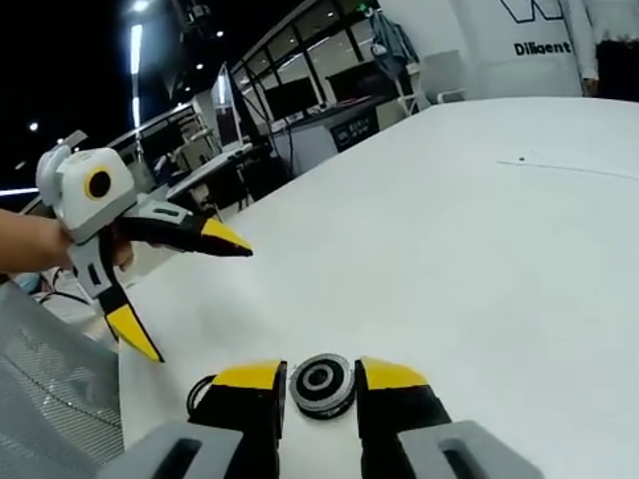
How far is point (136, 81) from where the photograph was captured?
2740 millimetres

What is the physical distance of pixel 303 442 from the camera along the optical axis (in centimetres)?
13.8

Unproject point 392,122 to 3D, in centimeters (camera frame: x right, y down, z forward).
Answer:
(63.2, -99.8, 219.8)

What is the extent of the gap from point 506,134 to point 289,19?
4.001m

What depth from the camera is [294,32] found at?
326.5 cm

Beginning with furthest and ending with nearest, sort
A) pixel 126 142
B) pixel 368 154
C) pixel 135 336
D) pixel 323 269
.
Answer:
pixel 126 142 > pixel 368 154 > pixel 323 269 > pixel 135 336

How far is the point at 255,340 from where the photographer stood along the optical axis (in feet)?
0.772

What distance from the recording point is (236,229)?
1.681 feet

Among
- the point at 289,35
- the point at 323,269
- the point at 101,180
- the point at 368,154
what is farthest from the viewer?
the point at 289,35

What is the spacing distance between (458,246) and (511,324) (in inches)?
4.12

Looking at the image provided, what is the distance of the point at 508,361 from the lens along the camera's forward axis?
13.0 centimetres

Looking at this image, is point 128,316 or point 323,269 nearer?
point 128,316

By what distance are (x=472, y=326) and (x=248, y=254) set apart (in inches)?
7.42

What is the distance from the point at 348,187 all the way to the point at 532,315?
1.260ft

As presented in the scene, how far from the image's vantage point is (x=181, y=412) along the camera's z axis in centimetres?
18.0

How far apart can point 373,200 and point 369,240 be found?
10.6 cm

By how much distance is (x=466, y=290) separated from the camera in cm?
19.5

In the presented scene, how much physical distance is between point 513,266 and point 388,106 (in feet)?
7.484

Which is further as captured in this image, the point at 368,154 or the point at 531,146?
the point at 368,154

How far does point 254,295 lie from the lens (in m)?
0.300

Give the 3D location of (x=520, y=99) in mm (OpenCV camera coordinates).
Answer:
(654, -437, 643)

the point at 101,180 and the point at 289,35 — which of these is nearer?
the point at 101,180

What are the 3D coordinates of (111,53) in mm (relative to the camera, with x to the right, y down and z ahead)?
(-2463, -2197, 2067)
